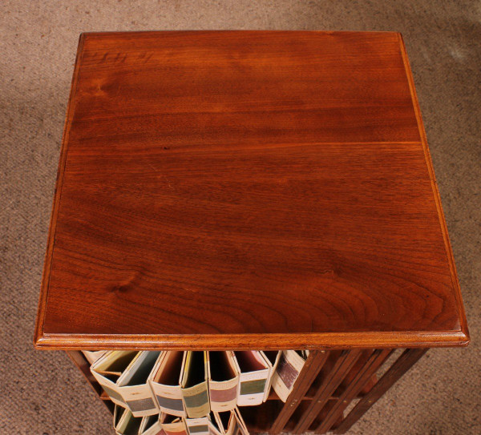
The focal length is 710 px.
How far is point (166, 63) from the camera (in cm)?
95.8
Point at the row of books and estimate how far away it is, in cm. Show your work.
Pixel: (195, 379)
Endpoints: (99, 382), (297, 374)
Size in the image = sqrt((297 - 99)**2 + (382 - 374)**2) = 198 px
Real size ~ 25.7 cm
Distance from the camera = focal length * real size / size in the image = 710 * 25.7 / 198 = 92.2 cm
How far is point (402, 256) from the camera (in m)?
0.820
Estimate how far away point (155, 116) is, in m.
0.911
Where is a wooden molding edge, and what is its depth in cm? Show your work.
Pixel: (256, 340)
Endpoints: (34, 344), (467, 340)
Size in the image = sqrt((467 - 34)**2 + (344 - 340)**2) = 433 px
Real size ~ 47.4 cm
Distance from the camera = focal length * real size / size in the image = 710 * 47.4 / 433 = 77.7 cm
